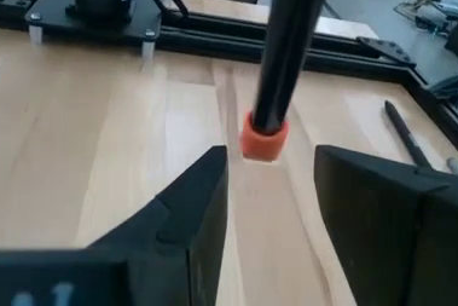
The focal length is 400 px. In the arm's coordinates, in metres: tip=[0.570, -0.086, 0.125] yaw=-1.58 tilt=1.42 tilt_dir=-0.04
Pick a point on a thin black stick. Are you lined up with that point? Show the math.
Thin black stick: pixel (293, 1)
Where the gripper would land if it went straight down: below the picture
Gap right in the picture ≈ -0.015 m
Gap up in the picture ≈ -0.025 m (measured parallel to the ground, though from here the point appears above the landing spot)
Picture right, in the arm's axes = (cos(yaw), sin(yaw)) = (cos(-1.58), sin(-1.58)) = (-0.009, -1.000)
Picture up, in the arm's axes = (-sin(yaw), cos(yaw)) = (1.000, -0.009)
Move = gap right · picture right + gap up · picture up = -0.015 · (-0.009, -1.000) + (-0.025) · (1.000, -0.009) = (-0.025, 0.015) m
Target = tip + move = (0.570, -0.086) + (-0.025, 0.015) = (0.545, -0.071) m
Length of the move = √((-0.025)² + 0.015²) = 0.029 m
Lined up (within 0.02 m)? 0.029 ≥ 0.02, so no
